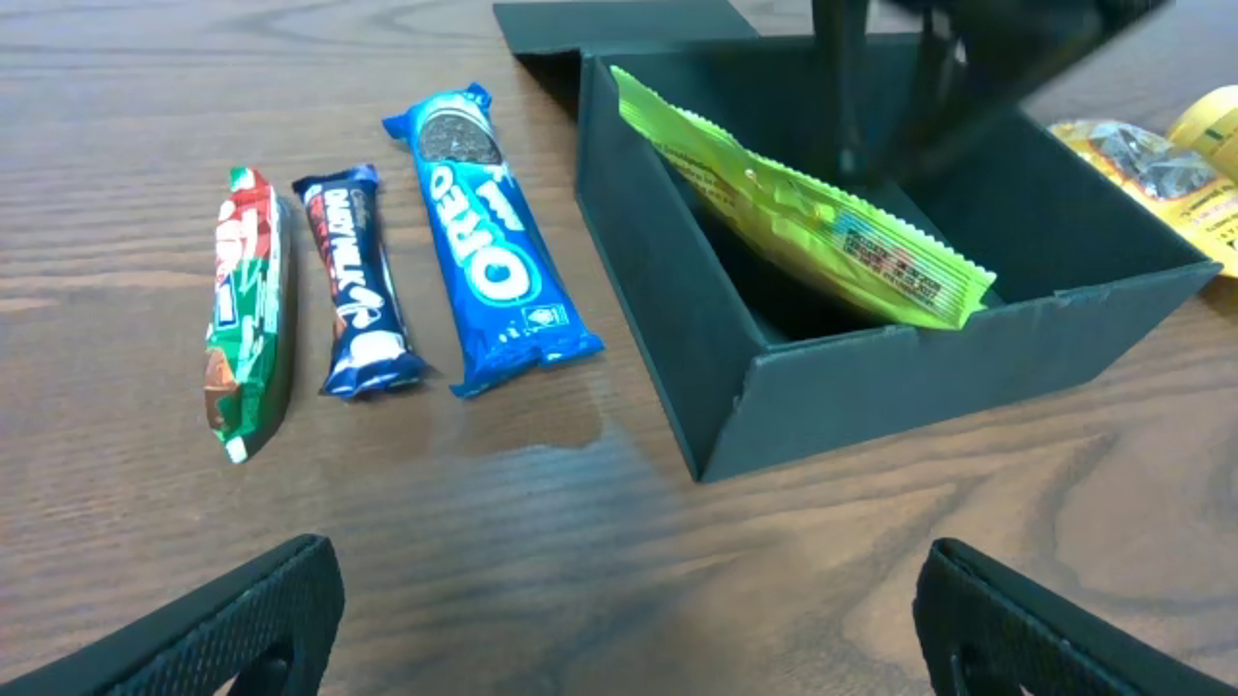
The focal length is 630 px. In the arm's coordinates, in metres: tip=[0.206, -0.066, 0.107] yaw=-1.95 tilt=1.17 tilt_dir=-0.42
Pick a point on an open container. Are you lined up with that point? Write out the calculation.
Open container: at (871, 395)
Where the gripper would land if lowered vertically: below the image
Offset right in the image ≈ 0.098 m
Offset up in the image ≈ 0.097 m
Image right, in the arm's axes = (cos(yaw), sin(yaw)) = (cos(-1.95), sin(-1.95)) = (-0.370, -0.929)
Image up, in the arm's axes = (-sin(yaw), cos(yaw)) = (0.929, -0.370)
Move = offset right × image right + offset up × image up = 0.098 × (-0.370, -0.929) + 0.097 × (0.929, -0.370) = (0.054, -0.127) m
Target = tip + move = (0.206, -0.066) + (0.054, -0.127) = (0.260, -0.193) m
Length of the move = √(0.054² + (-0.127)²) = 0.138 m
Lined up (within 0.02 m)? 0.138 ≥ 0.02, so no
